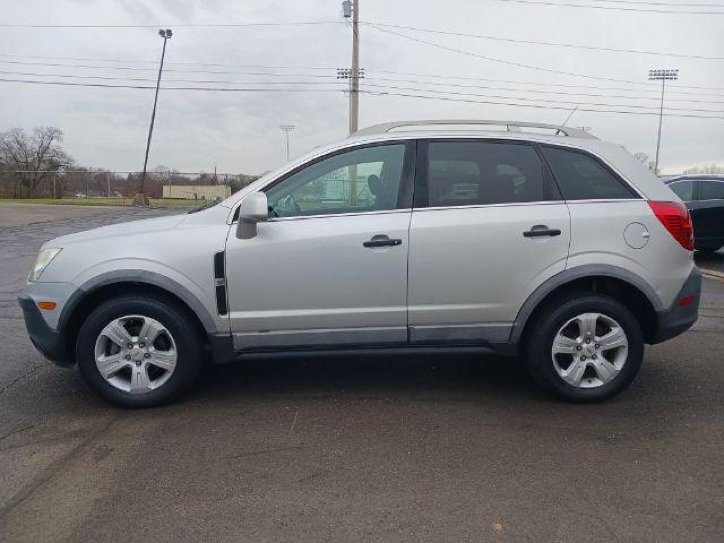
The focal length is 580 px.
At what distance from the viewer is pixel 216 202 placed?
4195mm

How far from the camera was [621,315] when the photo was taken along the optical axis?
3.98 meters

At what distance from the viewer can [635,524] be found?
104 inches

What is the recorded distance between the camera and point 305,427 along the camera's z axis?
367cm

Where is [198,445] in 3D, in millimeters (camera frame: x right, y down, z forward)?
(-958, 1023, 3424)

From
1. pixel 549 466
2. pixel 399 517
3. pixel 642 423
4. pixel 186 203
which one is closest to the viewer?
pixel 399 517

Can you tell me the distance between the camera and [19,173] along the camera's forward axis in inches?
1634

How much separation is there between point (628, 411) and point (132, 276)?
11.3 ft

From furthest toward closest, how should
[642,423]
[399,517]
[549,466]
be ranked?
[642,423] > [549,466] > [399,517]

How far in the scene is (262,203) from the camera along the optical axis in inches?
144

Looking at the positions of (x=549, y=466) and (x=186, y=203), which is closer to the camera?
(x=549, y=466)

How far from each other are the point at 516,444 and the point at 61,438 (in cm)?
274

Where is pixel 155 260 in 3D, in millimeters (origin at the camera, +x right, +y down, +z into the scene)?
(-1353, -74, 3812)

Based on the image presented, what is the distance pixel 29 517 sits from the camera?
8.82 ft

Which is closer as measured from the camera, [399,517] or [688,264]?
[399,517]

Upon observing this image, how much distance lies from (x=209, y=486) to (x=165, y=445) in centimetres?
60

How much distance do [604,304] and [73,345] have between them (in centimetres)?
364

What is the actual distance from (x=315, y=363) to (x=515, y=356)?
1.72 m

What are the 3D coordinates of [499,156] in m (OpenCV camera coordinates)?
(0.97, -0.81, 4.11)

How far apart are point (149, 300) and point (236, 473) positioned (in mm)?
1386

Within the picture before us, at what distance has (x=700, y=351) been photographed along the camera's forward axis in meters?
5.32

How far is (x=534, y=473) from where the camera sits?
310 centimetres

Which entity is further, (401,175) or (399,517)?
(401,175)
